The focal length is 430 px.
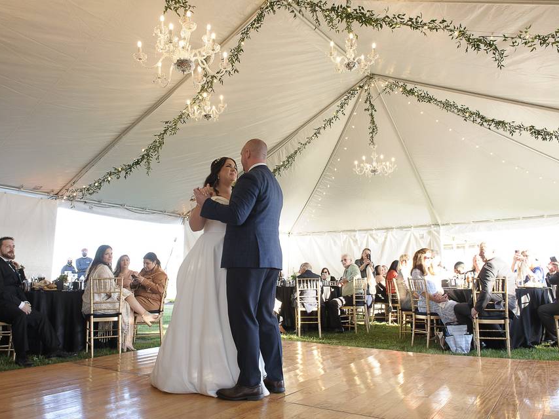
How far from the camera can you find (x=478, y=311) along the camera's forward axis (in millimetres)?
5388

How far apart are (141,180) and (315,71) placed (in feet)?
14.1

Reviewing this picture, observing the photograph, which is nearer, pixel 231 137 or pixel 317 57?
pixel 317 57

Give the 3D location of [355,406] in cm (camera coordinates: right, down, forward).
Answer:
(39, 100, 222)

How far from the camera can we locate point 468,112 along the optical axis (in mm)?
6683

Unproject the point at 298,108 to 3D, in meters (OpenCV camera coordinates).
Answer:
(0.33, -1.79, 7.64)

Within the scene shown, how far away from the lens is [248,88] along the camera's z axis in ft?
21.0

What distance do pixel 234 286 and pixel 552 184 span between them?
916 centimetres

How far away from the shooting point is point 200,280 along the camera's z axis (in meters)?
2.56

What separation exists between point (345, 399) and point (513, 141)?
7121 mm

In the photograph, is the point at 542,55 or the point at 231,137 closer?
the point at 542,55

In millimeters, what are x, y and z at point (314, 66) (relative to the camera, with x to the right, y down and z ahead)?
(504, -2089, 6319)

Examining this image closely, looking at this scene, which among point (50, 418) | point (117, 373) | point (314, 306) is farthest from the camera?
point (314, 306)

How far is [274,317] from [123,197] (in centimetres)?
761

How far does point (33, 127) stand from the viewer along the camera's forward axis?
6.03 metres

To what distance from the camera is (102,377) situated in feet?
9.23

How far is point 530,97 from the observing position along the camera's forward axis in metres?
5.99

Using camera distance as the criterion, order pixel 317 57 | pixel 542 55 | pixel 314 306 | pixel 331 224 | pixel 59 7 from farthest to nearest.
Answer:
pixel 331 224 > pixel 314 306 > pixel 317 57 > pixel 542 55 > pixel 59 7

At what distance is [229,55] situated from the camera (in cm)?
542

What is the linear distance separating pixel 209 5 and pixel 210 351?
12.5 ft

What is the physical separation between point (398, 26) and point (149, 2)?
2621 mm

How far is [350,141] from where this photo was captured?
943 cm

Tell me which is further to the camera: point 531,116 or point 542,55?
point 531,116
